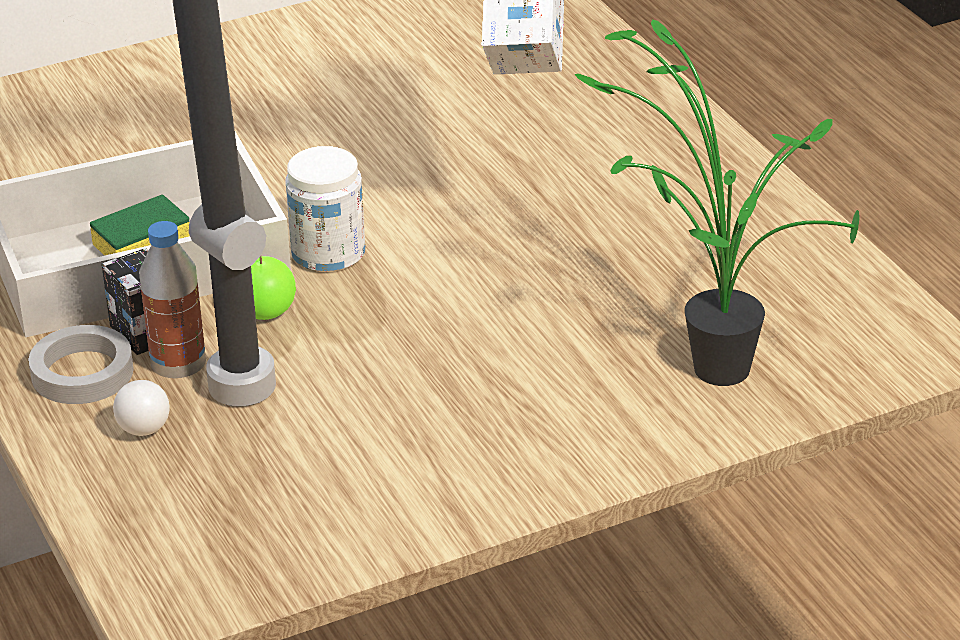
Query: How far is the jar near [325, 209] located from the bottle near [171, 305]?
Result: The distance from the jar near [325, 209] to the bottle near [171, 305] is 0.24 metres.
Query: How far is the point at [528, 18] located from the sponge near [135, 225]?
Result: The distance from the point at [528, 18] to the sponge near [135, 225] is 0.54 metres.
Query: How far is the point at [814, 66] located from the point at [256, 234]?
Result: The distance from the point at [814, 66] to the point at [256, 234] is 2.37 metres.
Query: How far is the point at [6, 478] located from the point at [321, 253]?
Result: The distance from the point at [6, 478] to the point at [321, 253] is 0.92 metres.
